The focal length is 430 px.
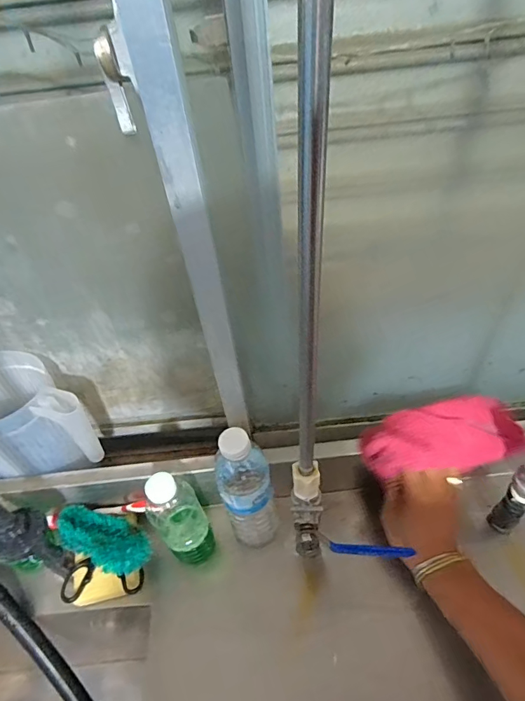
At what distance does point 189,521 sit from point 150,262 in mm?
315

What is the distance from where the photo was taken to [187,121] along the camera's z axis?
326mm

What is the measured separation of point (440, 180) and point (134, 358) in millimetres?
487

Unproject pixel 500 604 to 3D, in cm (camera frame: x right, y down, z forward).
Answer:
(23.1, 24.7, 41.8)

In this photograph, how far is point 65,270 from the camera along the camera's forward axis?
0.477 meters

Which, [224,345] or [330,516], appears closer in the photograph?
[224,345]

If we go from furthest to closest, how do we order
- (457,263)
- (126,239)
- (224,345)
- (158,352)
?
(457,263), (158,352), (224,345), (126,239)

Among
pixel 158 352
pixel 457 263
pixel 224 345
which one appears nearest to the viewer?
pixel 224 345

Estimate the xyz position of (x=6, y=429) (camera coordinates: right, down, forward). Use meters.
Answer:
(-0.295, 0.091, 0.494)

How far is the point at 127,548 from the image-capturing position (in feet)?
1.675

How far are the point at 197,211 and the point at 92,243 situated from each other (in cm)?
14.4

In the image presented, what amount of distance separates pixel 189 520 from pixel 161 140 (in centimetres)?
42.1

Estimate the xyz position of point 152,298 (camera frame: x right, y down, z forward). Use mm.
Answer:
(-131, -63, 513)

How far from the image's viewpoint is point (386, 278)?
0.669 m

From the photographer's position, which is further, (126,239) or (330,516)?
(330,516)

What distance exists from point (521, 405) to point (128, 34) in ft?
2.179

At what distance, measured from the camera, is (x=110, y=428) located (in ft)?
2.224

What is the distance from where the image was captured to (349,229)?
64.1 cm

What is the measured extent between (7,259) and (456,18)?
56.0cm

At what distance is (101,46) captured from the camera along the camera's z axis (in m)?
0.299

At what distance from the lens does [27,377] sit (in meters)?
0.583

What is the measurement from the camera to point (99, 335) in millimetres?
547

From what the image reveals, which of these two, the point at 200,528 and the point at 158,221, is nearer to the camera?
the point at 158,221
